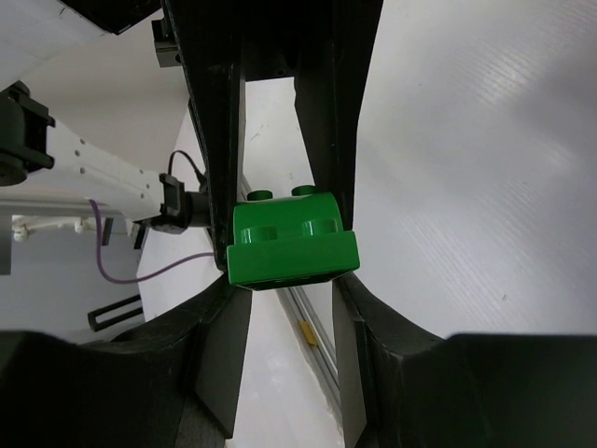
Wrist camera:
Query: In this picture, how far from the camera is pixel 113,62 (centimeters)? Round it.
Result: 68 centimeters
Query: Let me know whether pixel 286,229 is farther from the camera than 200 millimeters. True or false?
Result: false
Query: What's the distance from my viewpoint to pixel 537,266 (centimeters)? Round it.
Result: 26 centimeters
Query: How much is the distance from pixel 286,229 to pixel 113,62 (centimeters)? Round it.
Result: 74 centimeters
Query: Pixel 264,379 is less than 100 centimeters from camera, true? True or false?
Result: true
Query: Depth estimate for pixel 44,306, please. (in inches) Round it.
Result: 94 inches
